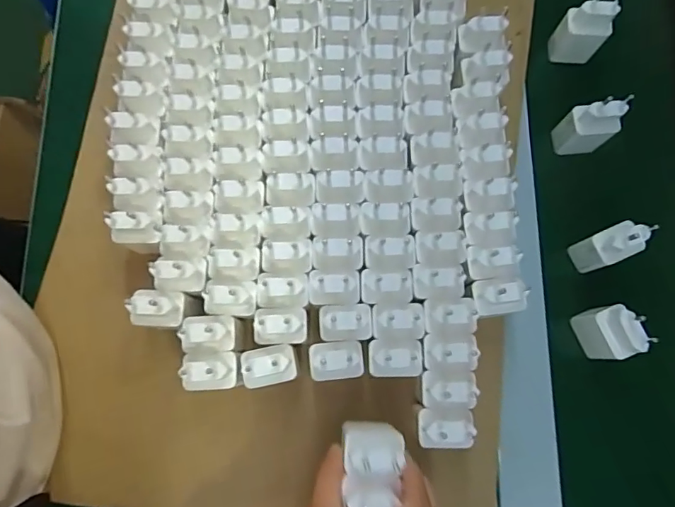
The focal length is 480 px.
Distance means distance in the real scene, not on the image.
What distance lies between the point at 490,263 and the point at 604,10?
0.841ft

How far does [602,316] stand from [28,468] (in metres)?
0.456

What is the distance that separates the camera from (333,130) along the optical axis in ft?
1.260

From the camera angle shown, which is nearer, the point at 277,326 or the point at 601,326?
the point at 277,326

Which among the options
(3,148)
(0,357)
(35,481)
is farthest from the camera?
(3,148)

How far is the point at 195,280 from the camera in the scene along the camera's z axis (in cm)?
37.2

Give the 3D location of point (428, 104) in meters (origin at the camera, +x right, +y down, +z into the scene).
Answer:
(0.072, -0.118, 0.382)

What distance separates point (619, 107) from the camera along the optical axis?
1.323 feet

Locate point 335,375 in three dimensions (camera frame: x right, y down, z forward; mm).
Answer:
(-1, 91, 360)

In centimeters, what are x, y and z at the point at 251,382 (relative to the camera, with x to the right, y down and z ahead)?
(-6.3, 9.5, 35.7)

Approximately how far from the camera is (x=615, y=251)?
39.3 centimetres

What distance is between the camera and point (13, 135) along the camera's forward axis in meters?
0.735

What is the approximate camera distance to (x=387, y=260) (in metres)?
0.381

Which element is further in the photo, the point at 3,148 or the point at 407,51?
the point at 3,148

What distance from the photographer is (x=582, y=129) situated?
41.8 centimetres

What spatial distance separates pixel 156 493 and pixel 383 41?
40.7cm

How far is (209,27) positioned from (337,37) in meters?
0.107

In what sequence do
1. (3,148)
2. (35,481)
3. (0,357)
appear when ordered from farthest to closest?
(3,148) → (35,481) → (0,357)

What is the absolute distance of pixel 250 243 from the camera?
1.251 ft

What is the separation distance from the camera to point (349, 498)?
0.999ft

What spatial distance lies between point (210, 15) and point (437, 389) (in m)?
0.347

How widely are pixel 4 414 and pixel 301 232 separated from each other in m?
0.227

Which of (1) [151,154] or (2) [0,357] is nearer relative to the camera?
(2) [0,357]
